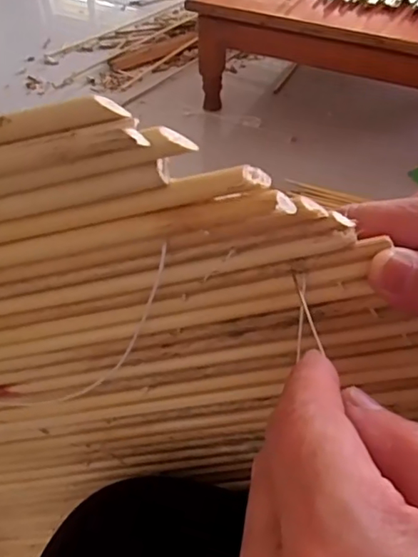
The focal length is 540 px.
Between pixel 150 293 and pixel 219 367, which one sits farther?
pixel 219 367

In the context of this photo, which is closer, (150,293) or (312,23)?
(150,293)

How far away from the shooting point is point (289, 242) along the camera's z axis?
0.18 metres

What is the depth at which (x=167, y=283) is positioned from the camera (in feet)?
0.63

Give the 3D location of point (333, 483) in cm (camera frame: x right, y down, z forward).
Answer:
(2.4, 4.1, 10.7)

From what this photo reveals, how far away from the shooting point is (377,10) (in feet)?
3.20

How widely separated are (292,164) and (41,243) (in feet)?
3.44

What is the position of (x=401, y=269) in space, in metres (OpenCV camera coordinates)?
(0.062, -0.003, 0.179)

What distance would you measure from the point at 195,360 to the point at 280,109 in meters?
1.12

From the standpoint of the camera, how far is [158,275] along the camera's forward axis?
0.624 feet

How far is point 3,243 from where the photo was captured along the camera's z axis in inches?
7.02

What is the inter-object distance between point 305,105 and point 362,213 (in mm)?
1109

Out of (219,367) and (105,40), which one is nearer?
(219,367)

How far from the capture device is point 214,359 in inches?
8.57

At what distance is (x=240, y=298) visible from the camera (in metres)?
0.20

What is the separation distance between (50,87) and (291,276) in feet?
4.09

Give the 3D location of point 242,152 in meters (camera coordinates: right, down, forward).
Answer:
(0.068, -0.264, 1.149)

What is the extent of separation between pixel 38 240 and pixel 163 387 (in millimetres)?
86

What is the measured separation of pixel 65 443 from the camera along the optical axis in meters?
0.25

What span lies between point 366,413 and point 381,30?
0.96m

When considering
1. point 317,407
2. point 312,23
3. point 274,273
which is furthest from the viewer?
point 312,23

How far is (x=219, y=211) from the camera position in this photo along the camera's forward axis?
16.7cm

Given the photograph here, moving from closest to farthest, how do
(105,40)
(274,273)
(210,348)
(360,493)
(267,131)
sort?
(360,493), (274,273), (210,348), (267,131), (105,40)
